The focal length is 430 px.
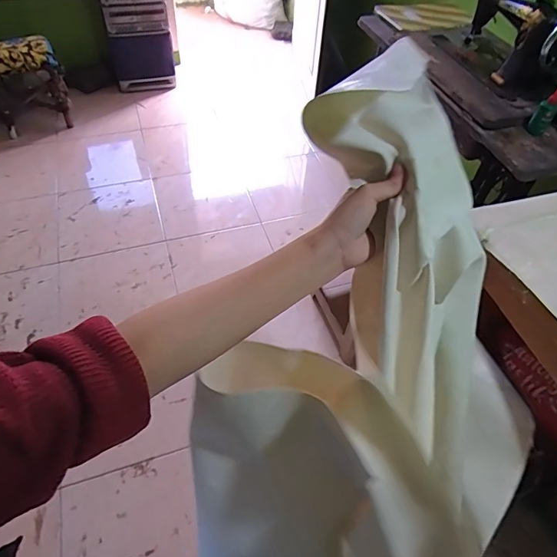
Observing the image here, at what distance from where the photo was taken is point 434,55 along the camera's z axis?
1.187m

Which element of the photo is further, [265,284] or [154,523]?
[154,523]

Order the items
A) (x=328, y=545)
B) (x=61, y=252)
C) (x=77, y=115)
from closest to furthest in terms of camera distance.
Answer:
1. (x=328, y=545)
2. (x=61, y=252)
3. (x=77, y=115)

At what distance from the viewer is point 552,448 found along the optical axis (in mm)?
1012

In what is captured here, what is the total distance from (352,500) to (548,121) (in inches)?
37.16

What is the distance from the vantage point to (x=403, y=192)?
0.408 metres

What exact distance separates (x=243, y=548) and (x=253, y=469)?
4.59 inches

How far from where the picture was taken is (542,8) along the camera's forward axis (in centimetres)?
94.8

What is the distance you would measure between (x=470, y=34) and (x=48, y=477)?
56.15 inches

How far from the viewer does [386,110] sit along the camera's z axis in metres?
0.442

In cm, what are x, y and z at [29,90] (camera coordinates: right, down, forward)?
(-122.3, -92.8, 207.7)

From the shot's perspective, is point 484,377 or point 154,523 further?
point 154,523

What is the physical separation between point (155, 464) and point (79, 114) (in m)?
1.680

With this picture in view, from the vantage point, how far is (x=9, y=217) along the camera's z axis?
1716 millimetres

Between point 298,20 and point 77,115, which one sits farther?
point 298,20

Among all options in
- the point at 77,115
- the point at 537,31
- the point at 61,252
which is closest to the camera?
the point at 537,31

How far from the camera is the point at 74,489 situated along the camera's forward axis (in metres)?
1.156

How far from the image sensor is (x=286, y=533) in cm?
49.9

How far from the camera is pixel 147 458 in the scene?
4.015ft

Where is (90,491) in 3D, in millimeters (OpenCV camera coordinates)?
(-485, 545, 1160)

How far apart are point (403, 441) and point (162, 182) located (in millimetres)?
1754

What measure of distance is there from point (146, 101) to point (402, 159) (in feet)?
6.893

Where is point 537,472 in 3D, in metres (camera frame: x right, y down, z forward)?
(0.586, 0.437, 1.007)
